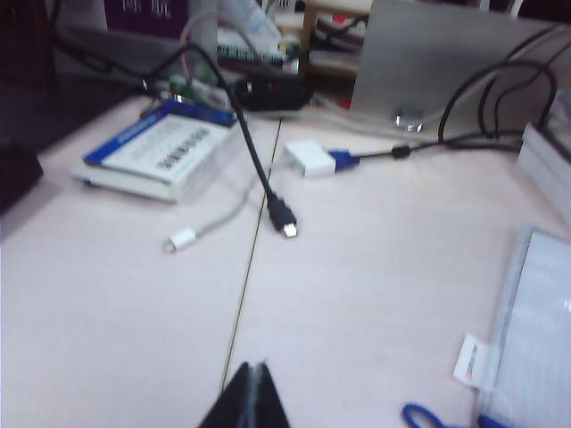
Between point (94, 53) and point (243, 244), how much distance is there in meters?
0.403

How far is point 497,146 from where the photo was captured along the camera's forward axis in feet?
1.892

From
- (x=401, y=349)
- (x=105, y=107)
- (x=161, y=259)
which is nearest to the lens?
(x=401, y=349)

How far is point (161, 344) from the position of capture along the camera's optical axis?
250 mm

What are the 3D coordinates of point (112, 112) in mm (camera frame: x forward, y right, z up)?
(510, -226, 128)

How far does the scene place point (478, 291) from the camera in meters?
0.327

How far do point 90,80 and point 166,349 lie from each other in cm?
46.4

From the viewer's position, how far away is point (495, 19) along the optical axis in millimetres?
512

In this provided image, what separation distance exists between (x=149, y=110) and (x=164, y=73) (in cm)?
7.3

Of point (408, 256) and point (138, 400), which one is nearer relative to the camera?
point (138, 400)

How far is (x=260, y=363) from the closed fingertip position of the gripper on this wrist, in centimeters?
16.2

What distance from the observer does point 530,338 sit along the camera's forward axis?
0.958 ft

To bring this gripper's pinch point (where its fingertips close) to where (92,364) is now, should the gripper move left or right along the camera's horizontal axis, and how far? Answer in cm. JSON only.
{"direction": "left", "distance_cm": 10.6}

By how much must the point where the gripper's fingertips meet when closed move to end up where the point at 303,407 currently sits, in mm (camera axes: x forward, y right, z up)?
(134, 15, -70)

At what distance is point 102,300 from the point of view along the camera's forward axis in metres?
0.272

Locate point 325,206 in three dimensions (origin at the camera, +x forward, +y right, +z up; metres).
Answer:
(0.401, 0.032, 0.009)

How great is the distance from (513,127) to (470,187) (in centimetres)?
17.0

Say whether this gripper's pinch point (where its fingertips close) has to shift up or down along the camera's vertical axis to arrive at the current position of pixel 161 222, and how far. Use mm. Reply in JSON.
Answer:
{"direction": "up", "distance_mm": 32}

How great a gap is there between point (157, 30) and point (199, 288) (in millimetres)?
397

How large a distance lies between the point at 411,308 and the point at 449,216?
0.150 meters

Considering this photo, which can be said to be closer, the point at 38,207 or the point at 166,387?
the point at 166,387

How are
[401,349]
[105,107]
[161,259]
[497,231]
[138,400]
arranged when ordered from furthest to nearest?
1. [105,107]
2. [497,231]
3. [161,259]
4. [401,349]
5. [138,400]

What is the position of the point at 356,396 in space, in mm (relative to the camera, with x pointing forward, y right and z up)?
(238, 37, -106)

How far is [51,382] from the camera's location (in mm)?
222

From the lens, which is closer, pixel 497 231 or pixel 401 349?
pixel 401 349

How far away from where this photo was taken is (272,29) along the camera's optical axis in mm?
642

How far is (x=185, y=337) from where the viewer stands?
256 millimetres
